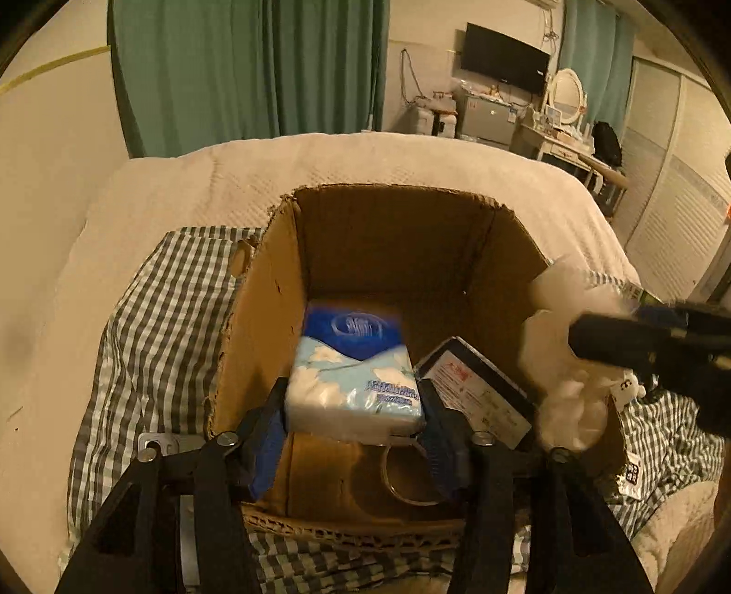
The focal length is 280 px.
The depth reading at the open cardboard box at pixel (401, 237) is 0.276m.
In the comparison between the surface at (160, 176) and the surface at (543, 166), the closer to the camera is the surface at (160, 176).
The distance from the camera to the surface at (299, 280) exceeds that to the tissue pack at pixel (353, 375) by 0.178m.
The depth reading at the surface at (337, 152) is 0.496m.
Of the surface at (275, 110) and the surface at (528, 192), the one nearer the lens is the surface at (528, 192).
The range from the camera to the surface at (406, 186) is 0.242m.
